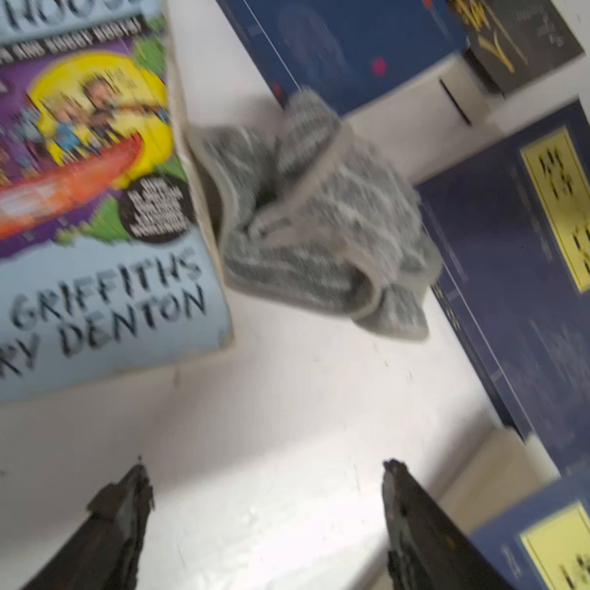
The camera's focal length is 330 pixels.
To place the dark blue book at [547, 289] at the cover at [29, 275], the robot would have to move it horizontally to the left in the image.
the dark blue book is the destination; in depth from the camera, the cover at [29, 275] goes farther
